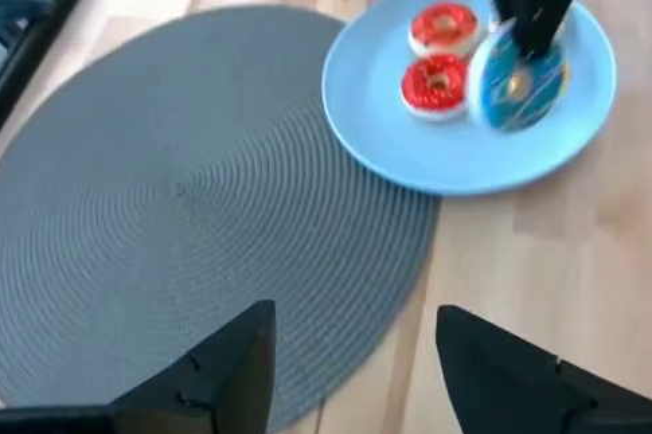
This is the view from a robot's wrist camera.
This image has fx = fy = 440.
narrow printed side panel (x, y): no narrow printed side panel in view
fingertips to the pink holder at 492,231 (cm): no pink holder in this image
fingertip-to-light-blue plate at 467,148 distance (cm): 21
